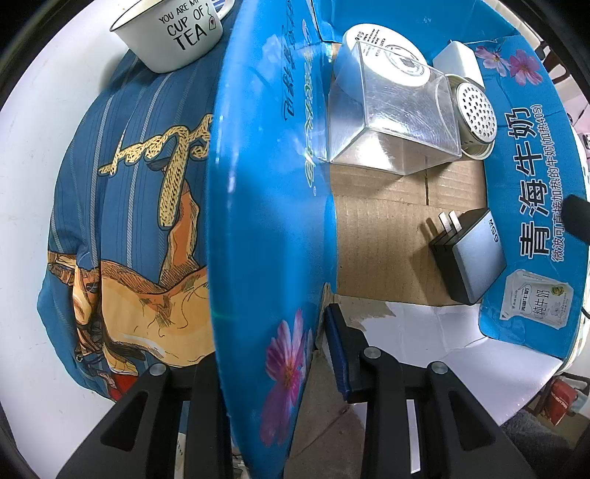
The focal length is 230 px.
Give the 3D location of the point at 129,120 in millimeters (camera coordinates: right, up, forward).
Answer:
(-219, 173, 206)

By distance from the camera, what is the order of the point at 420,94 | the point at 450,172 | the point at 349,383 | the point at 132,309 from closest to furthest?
the point at 349,383, the point at 420,94, the point at 132,309, the point at 450,172

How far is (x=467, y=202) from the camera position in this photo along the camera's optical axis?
0.281 metres

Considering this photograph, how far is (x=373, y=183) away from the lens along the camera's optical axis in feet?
0.924

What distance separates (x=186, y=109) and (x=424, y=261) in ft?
1.223

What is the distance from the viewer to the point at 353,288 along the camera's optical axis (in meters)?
0.284

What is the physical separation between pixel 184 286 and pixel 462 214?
15.42 inches

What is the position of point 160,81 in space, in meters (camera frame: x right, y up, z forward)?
(-0.191, 0.242, 0.215)

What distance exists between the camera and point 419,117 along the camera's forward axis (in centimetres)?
14.6

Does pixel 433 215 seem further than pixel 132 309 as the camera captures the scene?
Yes

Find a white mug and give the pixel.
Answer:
(173, 33)

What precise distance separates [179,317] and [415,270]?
0.303 metres

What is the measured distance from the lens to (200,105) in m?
0.215

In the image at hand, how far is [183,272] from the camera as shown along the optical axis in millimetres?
212

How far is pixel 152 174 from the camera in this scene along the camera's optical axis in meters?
0.210

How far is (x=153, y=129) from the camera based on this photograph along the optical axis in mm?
210

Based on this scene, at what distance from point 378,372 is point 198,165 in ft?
0.782

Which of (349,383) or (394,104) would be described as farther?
(394,104)
